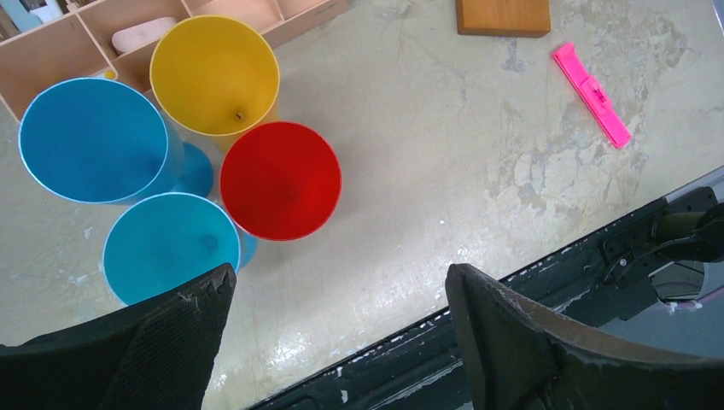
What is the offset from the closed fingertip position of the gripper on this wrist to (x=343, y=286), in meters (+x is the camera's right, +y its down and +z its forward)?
(-0.020, 0.065, 0.276)

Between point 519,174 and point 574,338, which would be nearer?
point 574,338

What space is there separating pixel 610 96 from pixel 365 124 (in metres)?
0.348

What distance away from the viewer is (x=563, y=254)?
477mm

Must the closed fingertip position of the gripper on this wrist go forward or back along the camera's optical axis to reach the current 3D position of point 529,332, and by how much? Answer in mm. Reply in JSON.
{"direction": "back", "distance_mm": 61}

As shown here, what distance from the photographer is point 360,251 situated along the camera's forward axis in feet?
1.407

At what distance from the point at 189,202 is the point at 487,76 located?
38.6 centimetres

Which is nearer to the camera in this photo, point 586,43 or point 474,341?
point 474,341

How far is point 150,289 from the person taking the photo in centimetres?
26.3

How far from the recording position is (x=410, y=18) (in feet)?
1.475

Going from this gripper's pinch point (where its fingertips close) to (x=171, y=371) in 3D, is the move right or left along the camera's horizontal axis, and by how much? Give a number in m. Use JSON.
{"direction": "left", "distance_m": 0.046}

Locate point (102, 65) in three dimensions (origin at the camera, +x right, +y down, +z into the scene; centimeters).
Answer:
(-26.8, -14.5, 36.8)

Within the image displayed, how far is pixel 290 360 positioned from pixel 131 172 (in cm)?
25.2

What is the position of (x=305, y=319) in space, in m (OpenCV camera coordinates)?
(-0.070, 0.126, 0.414)

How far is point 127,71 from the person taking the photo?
343 millimetres

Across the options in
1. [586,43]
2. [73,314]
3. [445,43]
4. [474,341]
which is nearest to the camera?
[474,341]

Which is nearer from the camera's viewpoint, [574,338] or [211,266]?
[574,338]

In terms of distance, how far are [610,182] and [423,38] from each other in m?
0.318

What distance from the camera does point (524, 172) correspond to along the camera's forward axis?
1.552 ft

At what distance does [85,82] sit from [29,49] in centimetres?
13.7

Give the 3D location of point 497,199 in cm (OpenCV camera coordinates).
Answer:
(16.5, -1.2, 46.4)

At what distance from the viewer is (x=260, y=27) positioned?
0.390 m

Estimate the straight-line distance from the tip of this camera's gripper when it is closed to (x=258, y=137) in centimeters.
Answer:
15.3

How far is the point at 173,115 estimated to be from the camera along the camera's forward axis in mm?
245

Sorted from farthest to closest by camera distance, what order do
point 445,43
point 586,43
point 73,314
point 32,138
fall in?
point 586,43, point 445,43, point 73,314, point 32,138

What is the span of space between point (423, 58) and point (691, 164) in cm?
42.5

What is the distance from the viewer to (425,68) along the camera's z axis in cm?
45.1
